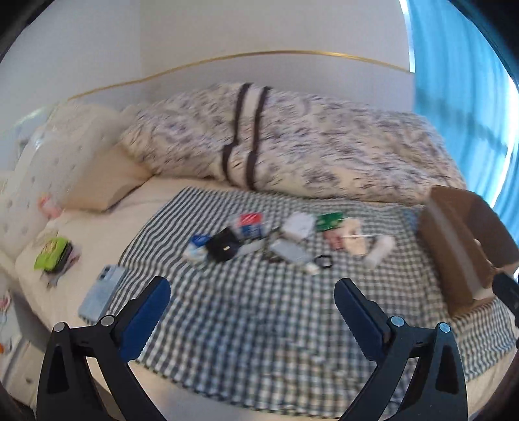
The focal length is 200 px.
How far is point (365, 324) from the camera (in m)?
0.069
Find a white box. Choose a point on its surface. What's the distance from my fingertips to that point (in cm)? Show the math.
Where the fingertips would meet: pixel (251, 274), depth ≈ 13.1 cm
White box: pixel (298, 227), depth ≈ 45.6 cm
Ahead = object depth - fingertip depth = 45.6 - 13.1 = 32.5 cm
Right of the fingertips ≈ 10.9 cm
Down from the fingertips ≈ -2.3 cm
Total distance = √(ahead² + right² + down²) = √(32.5² + 10.9² + (-2.3)²) = 34.4 cm
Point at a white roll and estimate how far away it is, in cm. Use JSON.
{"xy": [380, 251], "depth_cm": 36.2}
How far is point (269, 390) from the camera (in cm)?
20.4
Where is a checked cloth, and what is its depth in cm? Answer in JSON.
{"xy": [243, 324], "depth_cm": 30.3}
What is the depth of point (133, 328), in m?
0.065
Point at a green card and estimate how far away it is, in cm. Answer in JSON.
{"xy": [329, 220], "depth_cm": 47.2}
